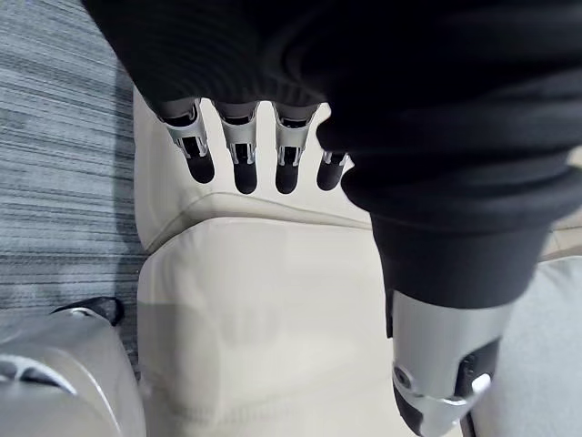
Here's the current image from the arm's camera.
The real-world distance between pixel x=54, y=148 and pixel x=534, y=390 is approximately 910 mm.
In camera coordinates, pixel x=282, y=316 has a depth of 256 mm.
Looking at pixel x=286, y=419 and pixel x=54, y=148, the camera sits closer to pixel x=286, y=419.
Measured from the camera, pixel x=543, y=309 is 463 mm away.
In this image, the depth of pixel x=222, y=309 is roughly 249 mm.
